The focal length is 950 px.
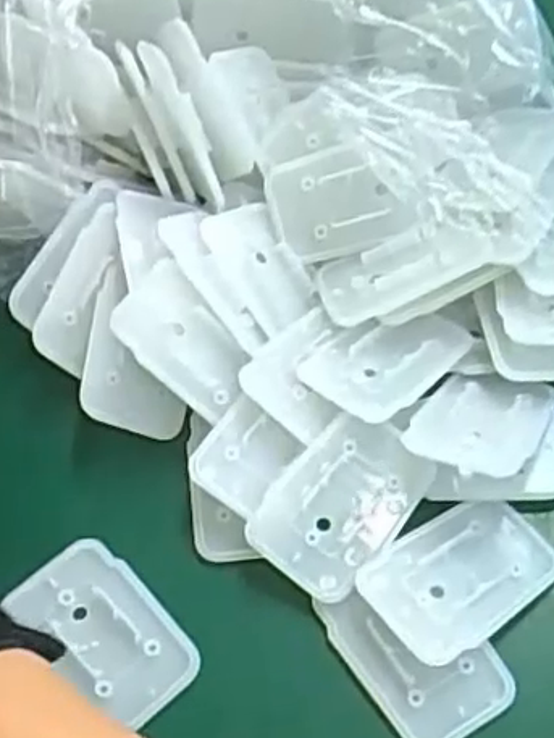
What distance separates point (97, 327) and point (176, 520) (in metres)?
0.084

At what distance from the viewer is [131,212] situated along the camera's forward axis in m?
0.390

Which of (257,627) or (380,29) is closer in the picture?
(257,627)

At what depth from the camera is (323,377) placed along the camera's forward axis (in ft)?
1.194

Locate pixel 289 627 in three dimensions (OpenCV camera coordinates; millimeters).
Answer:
(4, 90, 327)

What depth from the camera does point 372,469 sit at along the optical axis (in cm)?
34.3

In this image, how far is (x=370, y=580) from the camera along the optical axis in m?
0.324

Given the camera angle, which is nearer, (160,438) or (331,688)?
(331,688)

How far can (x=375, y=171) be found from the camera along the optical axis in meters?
0.387

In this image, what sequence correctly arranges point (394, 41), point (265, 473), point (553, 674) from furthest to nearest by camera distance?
point (394, 41) > point (265, 473) > point (553, 674)

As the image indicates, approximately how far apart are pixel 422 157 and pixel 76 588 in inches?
8.40

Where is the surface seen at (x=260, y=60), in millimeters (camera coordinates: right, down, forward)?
(-7, -133, 423)

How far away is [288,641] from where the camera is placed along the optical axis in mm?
324

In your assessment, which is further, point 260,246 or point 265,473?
point 260,246

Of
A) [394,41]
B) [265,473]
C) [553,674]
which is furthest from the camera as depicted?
[394,41]

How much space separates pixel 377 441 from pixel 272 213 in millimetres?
111

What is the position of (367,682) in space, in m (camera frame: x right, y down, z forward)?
(0.030, 0.105, 0.313)

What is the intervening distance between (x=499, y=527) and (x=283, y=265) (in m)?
0.138

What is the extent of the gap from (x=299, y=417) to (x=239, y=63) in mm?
159

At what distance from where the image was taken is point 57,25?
1.238ft

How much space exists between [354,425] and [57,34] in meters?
0.190

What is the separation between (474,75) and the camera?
376 mm

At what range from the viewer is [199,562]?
344 mm
